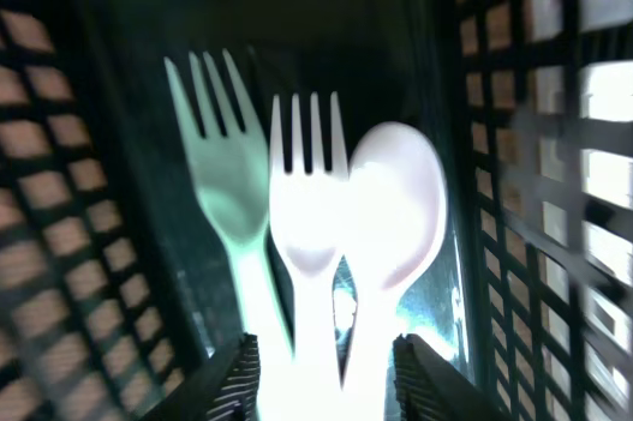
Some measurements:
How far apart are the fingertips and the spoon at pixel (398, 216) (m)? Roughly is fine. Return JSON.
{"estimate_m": 0.04}
